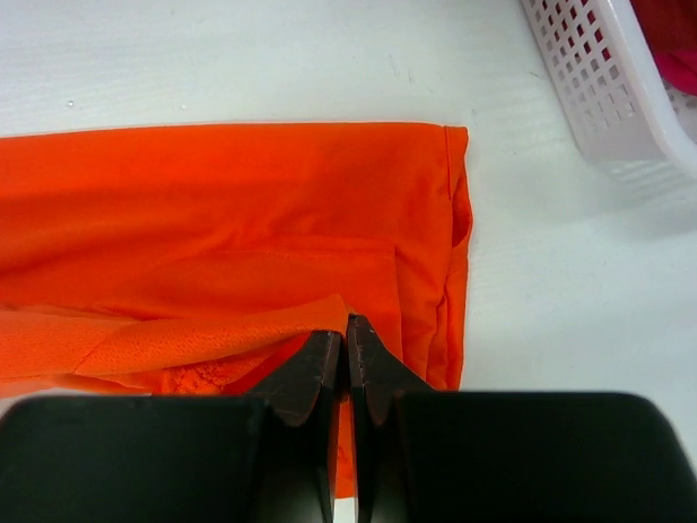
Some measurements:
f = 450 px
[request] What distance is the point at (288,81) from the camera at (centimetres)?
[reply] 28.3 cm
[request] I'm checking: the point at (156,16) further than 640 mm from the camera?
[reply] nope
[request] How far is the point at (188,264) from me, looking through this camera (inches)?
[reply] 9.4 in
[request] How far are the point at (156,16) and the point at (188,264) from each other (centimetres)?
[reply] 16.3 cm
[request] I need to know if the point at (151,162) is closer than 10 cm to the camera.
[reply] nope
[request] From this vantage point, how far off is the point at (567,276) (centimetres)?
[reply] 29.8 cm
